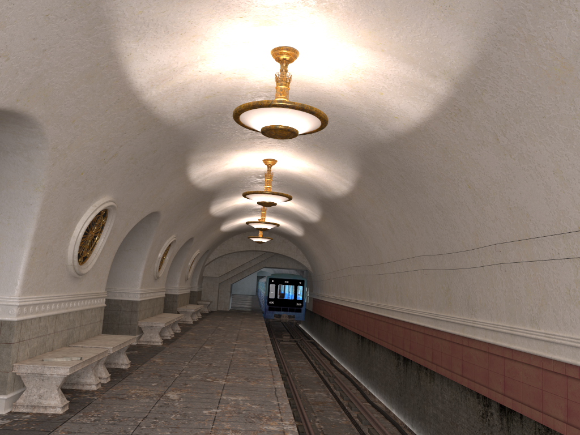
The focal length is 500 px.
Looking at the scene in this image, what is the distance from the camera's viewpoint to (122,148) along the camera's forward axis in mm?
6431

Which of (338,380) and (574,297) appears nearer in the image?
(574,297)

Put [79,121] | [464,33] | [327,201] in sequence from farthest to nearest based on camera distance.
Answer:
1. [327,201]
2. [79,121]
3. [464,33]

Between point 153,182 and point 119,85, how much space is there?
3612 mm

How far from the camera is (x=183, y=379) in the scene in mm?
7710

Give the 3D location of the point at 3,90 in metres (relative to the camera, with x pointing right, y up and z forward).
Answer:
(-2.19, 0.97, 3.83)

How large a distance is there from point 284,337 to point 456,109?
20.1 metres

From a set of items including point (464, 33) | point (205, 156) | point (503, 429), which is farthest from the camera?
point (205, 156)

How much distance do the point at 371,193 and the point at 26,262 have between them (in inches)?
233

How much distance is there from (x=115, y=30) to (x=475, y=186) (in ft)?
13.8

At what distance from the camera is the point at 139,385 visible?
23.4 ft

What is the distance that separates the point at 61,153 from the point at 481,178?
4.58 m

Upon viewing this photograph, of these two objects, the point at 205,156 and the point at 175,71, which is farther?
the point at 205,156

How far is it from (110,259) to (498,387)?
6333 mm

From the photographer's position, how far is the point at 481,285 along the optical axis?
259 inches

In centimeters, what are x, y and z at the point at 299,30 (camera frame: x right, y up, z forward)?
(9, 183, 491)

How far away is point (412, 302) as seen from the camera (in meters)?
9.50

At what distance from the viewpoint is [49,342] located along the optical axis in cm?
644

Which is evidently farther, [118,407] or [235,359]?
[235,359]

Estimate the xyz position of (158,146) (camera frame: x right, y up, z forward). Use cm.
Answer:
(-191, 102, 727)

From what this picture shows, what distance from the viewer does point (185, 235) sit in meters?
14.7

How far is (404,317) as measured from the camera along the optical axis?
32.6ft

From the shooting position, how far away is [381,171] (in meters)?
8.10
